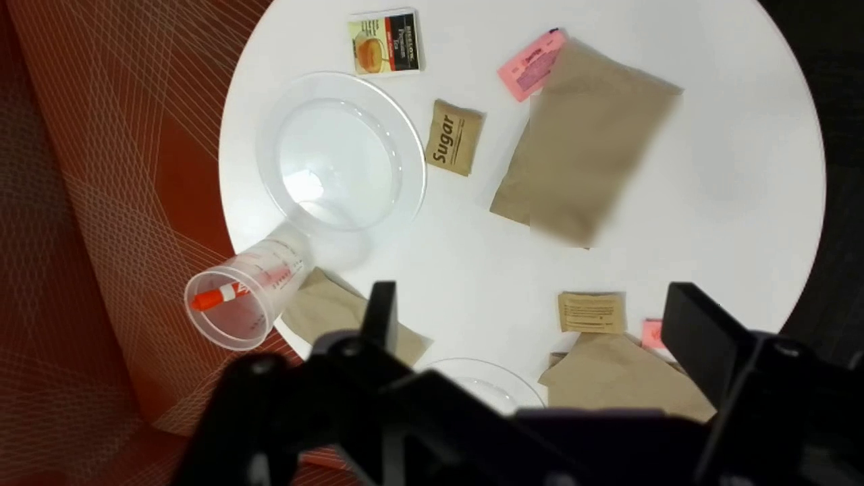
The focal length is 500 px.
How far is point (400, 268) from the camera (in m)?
0.555
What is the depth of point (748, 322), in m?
0.492
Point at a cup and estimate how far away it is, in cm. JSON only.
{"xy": [238, 294], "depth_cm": 53.1}
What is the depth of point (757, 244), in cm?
45.7
